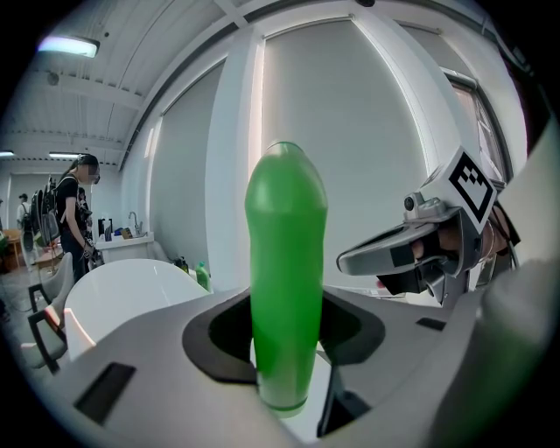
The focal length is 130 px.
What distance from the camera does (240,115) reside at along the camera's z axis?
0.503 metres

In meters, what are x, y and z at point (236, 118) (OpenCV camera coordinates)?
(-0.203, -0.480, 0.500)

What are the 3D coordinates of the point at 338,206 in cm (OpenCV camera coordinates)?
(22.9, -6.6, 50.0)

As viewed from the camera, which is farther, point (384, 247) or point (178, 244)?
point (178, 244)

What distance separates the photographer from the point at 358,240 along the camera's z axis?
1.552 feet

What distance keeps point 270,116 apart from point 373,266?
79.7 centimetres

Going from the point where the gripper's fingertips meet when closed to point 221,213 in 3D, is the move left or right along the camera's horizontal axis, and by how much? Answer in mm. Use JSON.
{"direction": "left", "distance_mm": 265}

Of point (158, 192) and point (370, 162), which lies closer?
point (370, 162)

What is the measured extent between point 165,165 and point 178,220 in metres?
0.698

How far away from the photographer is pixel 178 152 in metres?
0.994

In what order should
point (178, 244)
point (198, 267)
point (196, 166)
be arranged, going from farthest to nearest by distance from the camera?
point (178, 244) → point (196, 166) → point (198, 267)

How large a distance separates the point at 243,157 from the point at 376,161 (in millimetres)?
556

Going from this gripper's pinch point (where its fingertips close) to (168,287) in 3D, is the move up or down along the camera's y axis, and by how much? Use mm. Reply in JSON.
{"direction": "down", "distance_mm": 275}

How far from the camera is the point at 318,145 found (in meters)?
0.515

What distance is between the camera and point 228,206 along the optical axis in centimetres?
53.3

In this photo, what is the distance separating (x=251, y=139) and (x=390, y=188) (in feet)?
2.127

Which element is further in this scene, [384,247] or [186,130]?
[186,130]

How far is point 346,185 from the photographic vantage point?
18.92 inches

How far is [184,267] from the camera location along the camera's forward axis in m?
0.934

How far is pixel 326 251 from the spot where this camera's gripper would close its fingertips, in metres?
0.463

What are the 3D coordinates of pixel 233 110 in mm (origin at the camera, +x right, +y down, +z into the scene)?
(-229, -540, 503)

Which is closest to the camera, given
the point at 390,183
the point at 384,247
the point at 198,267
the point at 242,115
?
the point at 384,247

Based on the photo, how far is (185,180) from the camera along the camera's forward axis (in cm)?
94.4

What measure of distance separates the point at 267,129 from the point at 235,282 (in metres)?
0.773

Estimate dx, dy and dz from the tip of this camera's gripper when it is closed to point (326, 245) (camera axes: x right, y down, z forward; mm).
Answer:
(183, 42, 418)

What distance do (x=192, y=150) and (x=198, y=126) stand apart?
0.224 metres

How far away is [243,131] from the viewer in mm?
531
